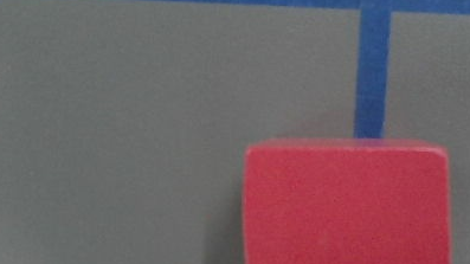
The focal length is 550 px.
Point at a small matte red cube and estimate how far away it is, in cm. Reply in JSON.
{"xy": [348, 227], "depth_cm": 13.3}
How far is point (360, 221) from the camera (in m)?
0.133
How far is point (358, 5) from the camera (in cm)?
18.0
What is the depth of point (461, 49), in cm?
18.0
